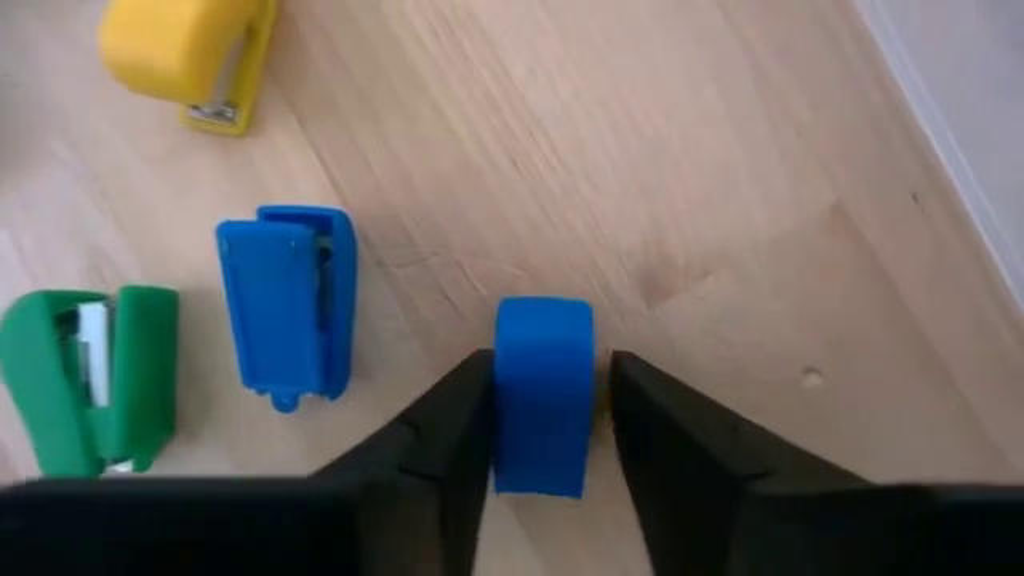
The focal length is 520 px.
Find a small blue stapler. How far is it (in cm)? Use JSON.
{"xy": [543, 392], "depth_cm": 9.4}
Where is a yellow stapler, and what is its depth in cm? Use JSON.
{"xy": [184, 58], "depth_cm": 9.6}
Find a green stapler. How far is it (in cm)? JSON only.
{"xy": [88, 383], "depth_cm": 10.3}
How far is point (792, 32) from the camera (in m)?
0.11
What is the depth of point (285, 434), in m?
0.11
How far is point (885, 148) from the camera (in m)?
0.11
